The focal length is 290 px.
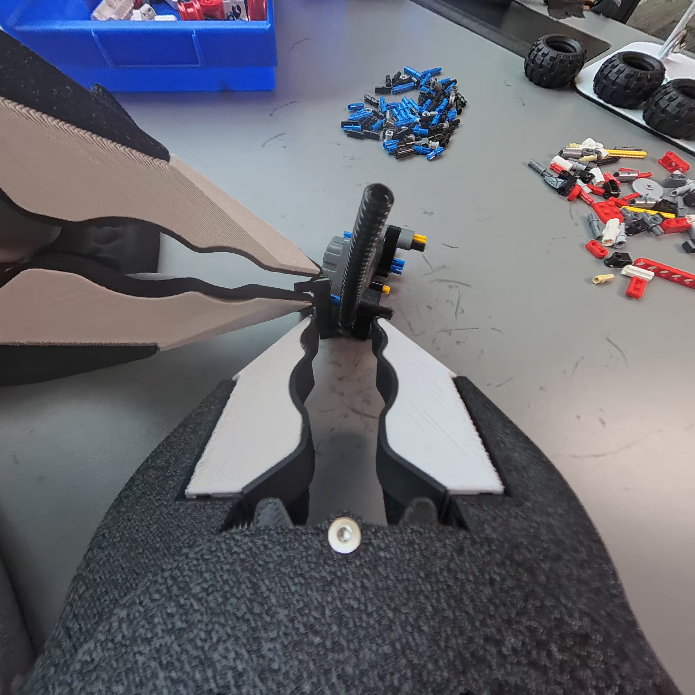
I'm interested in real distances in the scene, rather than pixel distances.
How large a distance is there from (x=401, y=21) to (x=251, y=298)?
46.4 cm

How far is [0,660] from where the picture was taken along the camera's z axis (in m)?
0.106

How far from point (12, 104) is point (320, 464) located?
159 millimetres

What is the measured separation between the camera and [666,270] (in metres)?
0.205

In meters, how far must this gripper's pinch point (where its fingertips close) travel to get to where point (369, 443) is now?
0.068

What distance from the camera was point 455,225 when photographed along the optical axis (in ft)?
0.740

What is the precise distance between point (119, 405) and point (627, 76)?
491mm

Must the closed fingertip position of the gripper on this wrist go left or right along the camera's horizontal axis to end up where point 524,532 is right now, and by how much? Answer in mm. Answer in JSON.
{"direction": "right", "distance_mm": 34}

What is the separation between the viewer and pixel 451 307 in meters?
0.196

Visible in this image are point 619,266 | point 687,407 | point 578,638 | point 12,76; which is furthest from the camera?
point 619,266

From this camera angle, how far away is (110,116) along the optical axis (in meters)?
0.077

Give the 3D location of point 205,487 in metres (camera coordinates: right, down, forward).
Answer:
(-0.031, 0.030, 0.063)

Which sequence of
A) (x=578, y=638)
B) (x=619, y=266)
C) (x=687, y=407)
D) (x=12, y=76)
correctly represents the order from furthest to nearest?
1. (x=619, y=266)
2. (x=687, y=407)
3. (x=12, y=76)
4. (x=578, y=638)

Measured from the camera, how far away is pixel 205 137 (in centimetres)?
25.9

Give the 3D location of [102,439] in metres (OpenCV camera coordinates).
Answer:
(-0.130, 0.049, 0.155)

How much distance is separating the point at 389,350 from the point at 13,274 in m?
0.115

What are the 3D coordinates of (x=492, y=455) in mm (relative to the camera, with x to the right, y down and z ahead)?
(35, 26, 70)

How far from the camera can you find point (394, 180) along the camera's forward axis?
0.800 ft

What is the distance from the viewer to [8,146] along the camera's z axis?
0.071m

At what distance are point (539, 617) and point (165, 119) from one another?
1.267 ft

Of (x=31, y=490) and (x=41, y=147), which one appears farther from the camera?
(x=31, y=490)

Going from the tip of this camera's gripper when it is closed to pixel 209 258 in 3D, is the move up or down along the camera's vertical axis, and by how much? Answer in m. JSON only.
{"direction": "up", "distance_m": 0.048}

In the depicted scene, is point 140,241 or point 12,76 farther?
point 140,241

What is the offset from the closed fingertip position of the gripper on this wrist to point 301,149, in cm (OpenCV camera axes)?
(-4.0, -16.0, 10.4)

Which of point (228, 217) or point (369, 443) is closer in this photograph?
point (228, 217)

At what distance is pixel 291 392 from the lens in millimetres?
89

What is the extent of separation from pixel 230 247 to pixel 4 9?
13.44 inches
